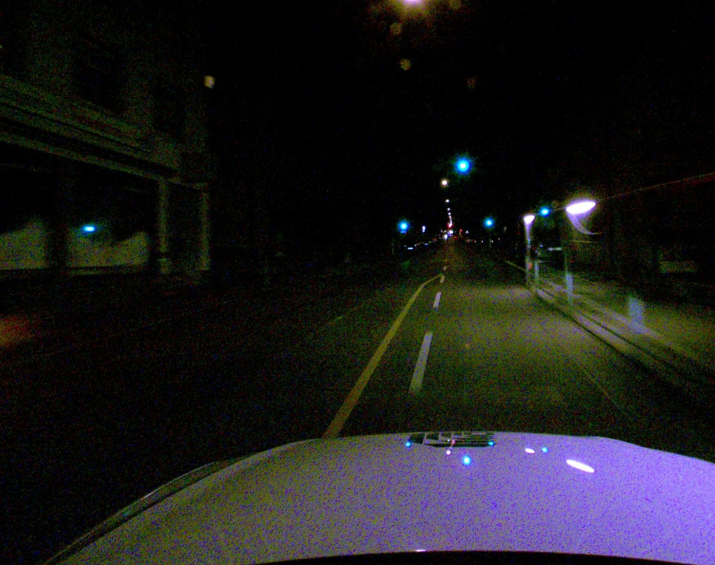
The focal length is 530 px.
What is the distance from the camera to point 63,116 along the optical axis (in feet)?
38.6

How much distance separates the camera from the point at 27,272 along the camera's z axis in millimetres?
11443

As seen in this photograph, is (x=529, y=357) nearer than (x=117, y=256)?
Yes

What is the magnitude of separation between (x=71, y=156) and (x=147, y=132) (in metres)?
3.11

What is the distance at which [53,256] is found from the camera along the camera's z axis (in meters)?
12.0

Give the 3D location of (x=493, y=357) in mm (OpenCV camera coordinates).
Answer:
(1774, 937, 6567)

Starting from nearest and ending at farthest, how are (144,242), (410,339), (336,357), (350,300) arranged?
(336,357), (410,339), (350,300), (144,242)

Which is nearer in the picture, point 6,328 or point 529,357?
point 529,357

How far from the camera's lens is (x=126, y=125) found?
13877 millimetres

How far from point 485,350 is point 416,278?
1294cm

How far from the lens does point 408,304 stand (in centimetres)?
1205

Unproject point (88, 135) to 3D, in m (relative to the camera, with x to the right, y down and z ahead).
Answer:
(-5.87, -3.28, 12.78)

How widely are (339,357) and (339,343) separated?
0.96 metres

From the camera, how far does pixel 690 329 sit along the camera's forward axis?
725 centimetres

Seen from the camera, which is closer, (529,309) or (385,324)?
(385,324)

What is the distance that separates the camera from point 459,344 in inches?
291

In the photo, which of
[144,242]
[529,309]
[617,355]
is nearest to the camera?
[617,355]

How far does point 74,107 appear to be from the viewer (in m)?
12.0

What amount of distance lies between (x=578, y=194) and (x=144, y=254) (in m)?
21.2

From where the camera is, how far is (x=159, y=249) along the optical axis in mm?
15675

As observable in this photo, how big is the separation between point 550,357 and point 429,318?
11.9ft

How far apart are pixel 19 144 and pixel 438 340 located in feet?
29.0

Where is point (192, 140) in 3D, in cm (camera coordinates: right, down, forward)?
(-500, -446, 1746)
